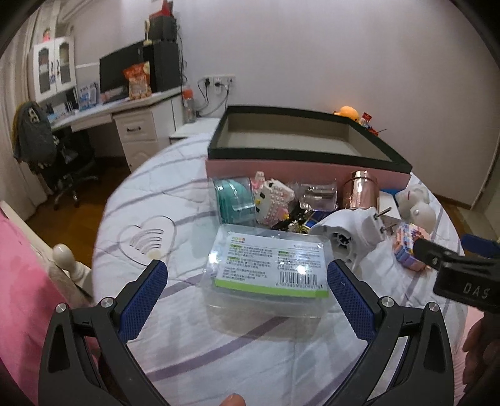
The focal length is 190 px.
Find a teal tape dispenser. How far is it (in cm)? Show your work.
Position in the image: (234, 196)
Edge pixels: (217, 205), (254, 199)
Size in pixels = sqrt((254 - 217)^2 + (205 - 199)^2) = 37 px
True size: about 3.3 cm
Distance from the camera = focal length * true size / size in pixels = 190 * 3.3 / 37 = 16.9 cm
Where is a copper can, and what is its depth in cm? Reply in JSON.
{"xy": [360, 190], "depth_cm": 17.7}
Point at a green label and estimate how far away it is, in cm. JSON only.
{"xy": [272, 265], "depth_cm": 11.9}
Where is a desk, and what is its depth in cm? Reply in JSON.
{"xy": [124, 109], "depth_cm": 87.4}
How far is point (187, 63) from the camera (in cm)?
112.2
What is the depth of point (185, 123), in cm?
132.4
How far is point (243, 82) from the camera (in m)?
1.203
